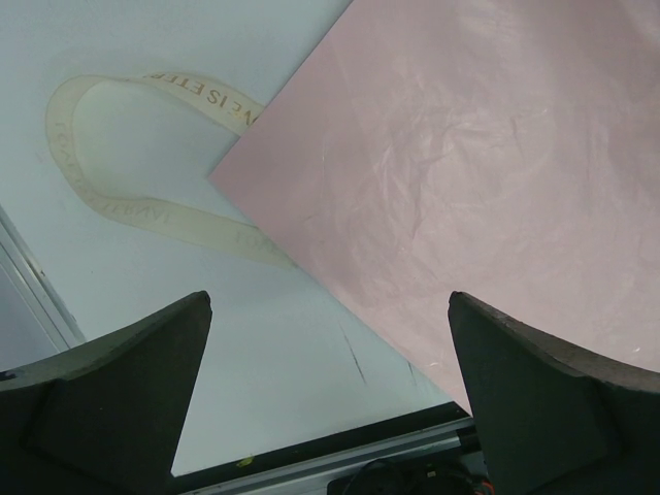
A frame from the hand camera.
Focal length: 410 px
how far forward along the gripper's pointing direction is the purple sheet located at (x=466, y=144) relative to the finger tips
Report lengths in mm. No need to be exact.

146

Is the tool tip left of the purple sheet?

yes

